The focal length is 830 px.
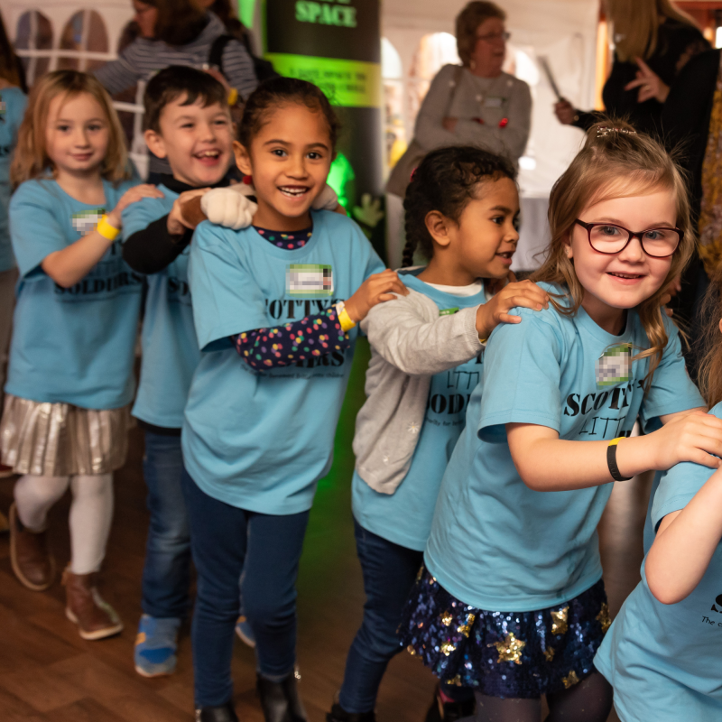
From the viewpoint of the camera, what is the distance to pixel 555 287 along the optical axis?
49.1 inches

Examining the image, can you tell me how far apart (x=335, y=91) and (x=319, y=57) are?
0.25m

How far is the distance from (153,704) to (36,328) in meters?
0.97

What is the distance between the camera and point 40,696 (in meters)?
1.91

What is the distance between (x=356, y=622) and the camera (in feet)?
7.34

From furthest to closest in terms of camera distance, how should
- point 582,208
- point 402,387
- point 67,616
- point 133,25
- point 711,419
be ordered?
point 133,25 > point 67,616 > point 402,387 > point 582,208 > point 711,419

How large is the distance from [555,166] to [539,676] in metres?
6.29

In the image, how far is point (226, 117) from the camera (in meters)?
2.05

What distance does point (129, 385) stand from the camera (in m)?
2.26

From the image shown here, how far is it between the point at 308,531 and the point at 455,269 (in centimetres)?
147

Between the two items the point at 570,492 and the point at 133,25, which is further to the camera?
the point at 133,25

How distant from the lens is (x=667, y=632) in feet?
3.30

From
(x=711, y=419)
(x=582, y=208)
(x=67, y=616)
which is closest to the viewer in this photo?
(x=711, y=419)

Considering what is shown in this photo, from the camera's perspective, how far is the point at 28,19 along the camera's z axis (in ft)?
15.8

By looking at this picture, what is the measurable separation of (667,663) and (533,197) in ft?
19.1

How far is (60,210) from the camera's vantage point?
2.12 m

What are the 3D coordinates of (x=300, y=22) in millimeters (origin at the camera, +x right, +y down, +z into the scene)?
(-408, -2268, 5582)

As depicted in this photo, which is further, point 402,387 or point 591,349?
point 402,387

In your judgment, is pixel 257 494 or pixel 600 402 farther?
pixel 257 494

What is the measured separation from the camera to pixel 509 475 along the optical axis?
125cm

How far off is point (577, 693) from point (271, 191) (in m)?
1.04

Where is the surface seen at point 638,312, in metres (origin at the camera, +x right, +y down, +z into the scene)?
(0.43, -0.08, 1.30)

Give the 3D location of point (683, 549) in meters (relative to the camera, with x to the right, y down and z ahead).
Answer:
(0.34, 0.20, 0.87)
